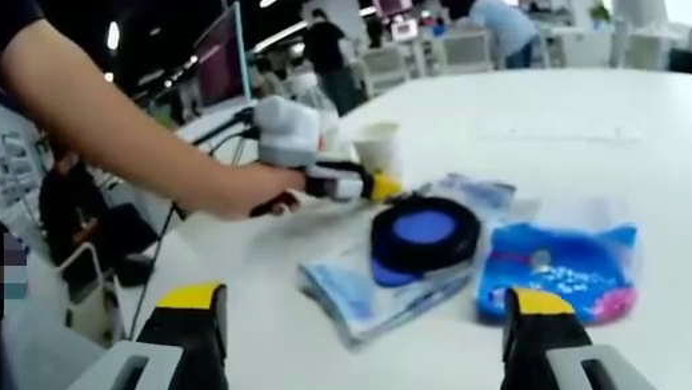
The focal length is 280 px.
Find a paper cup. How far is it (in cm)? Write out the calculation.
Pixel: (376, 143)
Opposite edges: (357, 153), (398, 149)
Apparent size = sqrt((398 - 357)^2 + (153 - 149)^2) = 41 px
True size: about 5.3 cm
Depth = focal length * true size / apparent size = 280 * 5.3 / 41 = 36.2 cm
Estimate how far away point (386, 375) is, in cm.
15.5
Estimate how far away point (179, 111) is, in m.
4.159
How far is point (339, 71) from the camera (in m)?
3.495
